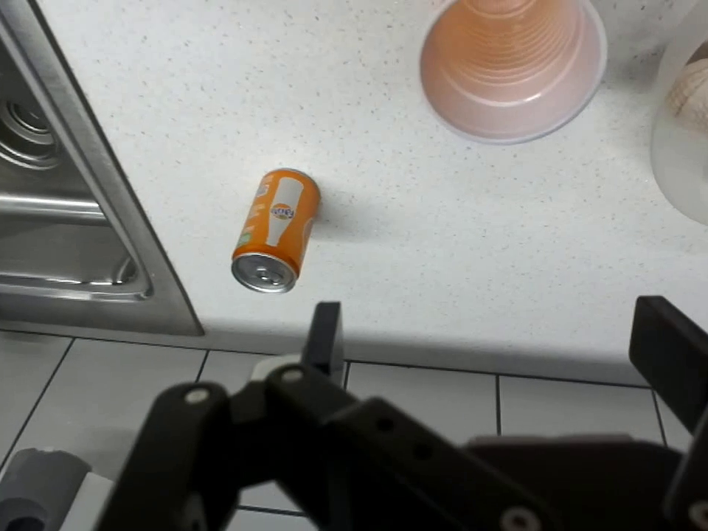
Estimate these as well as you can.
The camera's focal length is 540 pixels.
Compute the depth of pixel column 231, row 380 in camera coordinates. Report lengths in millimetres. It's roughly 765 millimetres from the lens.
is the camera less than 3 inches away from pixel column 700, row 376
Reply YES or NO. NO
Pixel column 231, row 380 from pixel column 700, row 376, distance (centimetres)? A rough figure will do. They're about 70 centimetres apart.
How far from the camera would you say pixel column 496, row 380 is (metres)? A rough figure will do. Estimated at 0.72 metres.
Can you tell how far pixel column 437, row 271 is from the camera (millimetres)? Roughly 570 millimetres from the viewpoint.
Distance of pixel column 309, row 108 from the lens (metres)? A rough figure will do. 0.44 metres from the camera.
